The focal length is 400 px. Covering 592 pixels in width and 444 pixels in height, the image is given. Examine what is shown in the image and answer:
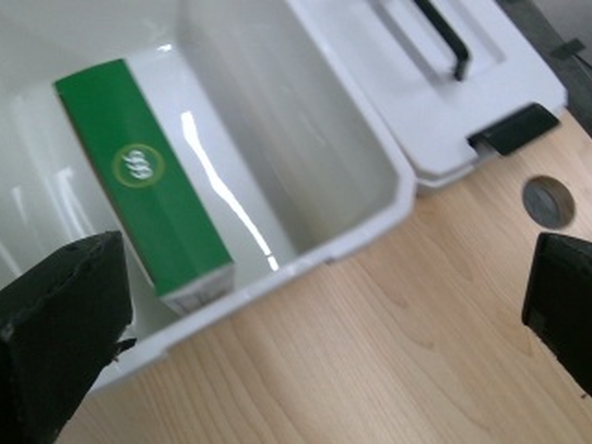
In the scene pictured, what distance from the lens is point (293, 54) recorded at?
0.711 ft

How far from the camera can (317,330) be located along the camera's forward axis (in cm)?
27.6

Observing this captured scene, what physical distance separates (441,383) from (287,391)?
10.7cm

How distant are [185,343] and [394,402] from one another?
14.4cm

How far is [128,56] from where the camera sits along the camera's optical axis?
317 millimetres

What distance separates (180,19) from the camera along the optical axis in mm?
317

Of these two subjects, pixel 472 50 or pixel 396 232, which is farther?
pixel 472 50

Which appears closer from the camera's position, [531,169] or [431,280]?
[431,280]

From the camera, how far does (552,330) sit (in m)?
0.080

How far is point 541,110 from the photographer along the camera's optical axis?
31.1 centimetres

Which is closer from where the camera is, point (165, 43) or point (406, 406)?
point (406, 406)

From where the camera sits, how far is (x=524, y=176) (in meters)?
0.341

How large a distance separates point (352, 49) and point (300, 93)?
0.123m

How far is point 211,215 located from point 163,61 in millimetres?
136

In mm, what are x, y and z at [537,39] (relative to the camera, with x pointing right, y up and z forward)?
(781, 590, 1295)

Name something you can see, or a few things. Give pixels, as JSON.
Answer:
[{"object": "white box", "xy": [346, 174]}]

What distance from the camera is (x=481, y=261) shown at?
31.1 centimetres

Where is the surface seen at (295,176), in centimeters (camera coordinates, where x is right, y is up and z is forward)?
(-0.1, 3.3, 29.6)
